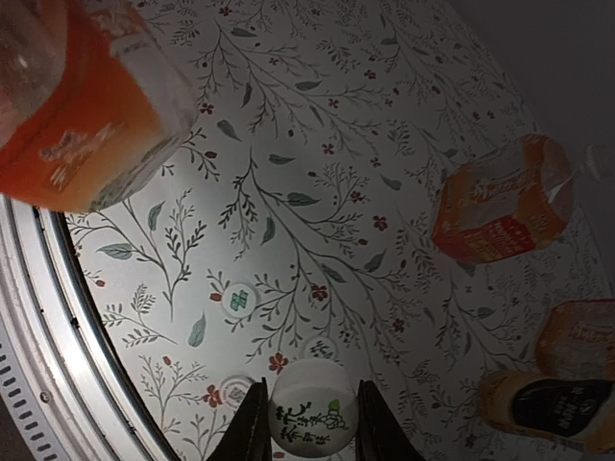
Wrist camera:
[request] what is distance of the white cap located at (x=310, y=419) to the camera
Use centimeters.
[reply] 7.4
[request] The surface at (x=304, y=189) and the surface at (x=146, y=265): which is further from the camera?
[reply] surface at (x=304, y=189)
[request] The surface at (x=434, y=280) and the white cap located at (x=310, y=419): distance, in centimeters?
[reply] 28.6
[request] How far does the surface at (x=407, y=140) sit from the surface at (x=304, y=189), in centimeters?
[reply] 14.9
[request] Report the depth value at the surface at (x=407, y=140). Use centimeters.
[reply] 36.7
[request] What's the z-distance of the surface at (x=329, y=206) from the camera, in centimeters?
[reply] 31.6
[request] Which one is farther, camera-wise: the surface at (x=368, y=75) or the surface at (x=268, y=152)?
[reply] surface at (x=368, y=75)
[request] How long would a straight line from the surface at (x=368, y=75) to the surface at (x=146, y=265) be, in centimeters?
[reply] 33.4
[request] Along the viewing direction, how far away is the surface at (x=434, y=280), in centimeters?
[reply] 32.8
